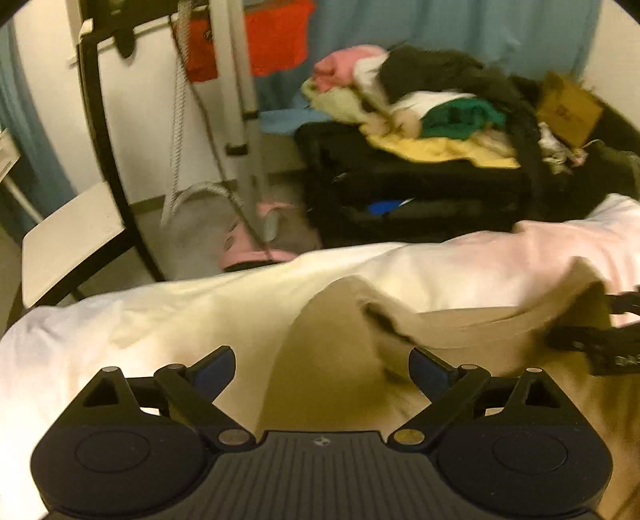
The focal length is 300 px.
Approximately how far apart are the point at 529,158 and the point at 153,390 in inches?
38.59

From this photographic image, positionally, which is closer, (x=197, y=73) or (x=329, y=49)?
(x=197, y=73)

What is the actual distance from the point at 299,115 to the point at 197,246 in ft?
1.922

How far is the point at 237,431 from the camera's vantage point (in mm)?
61

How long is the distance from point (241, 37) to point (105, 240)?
1.993 feet

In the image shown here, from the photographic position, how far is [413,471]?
4.8 cm

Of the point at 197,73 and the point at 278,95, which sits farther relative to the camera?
the point at 278,95

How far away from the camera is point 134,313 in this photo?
21.2cm

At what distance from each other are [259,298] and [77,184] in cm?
144.3

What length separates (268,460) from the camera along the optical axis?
5.3 centimetres

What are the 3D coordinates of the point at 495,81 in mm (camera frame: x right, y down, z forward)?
(478, -535, 595)

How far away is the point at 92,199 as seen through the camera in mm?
696

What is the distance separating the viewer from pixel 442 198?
69.9cm

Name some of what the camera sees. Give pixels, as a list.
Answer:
- bed [120, 320]

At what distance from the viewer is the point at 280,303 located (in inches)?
8.79

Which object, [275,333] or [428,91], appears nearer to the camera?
[275,333]

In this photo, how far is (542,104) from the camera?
92.0 cm

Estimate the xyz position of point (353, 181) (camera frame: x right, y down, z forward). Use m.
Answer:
(0.070, -0.211, 0.650)
